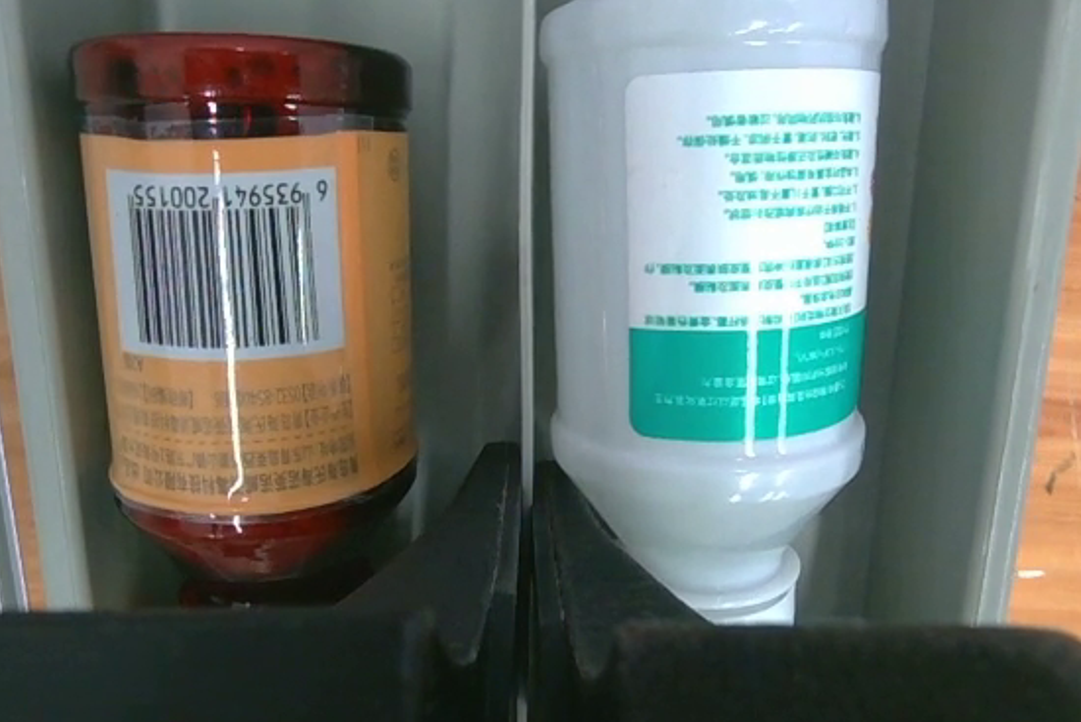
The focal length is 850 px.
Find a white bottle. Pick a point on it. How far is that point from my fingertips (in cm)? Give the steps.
Where the fingertips would meet: pixel (525, 473), depth ≈ 14.9 cm
White bottle: pixel (714, 71), depth ≈ 10.4 cm
Ahead = object depth - fingertip depth = 10.4 - 14.9 = -4.5 cm
Right of the fingertips ≈ 2.3 cm
Down from the fingertips ≈ -5.5 cm
Distance = sqrt(ahead^2 + right^2 + down^2) = sqrt((-4.5)^2 + 2.3^2 + (-5.5)^2) = 7.5 cm
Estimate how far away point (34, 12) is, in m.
0.112
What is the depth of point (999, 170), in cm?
12.0
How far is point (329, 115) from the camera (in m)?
0.108
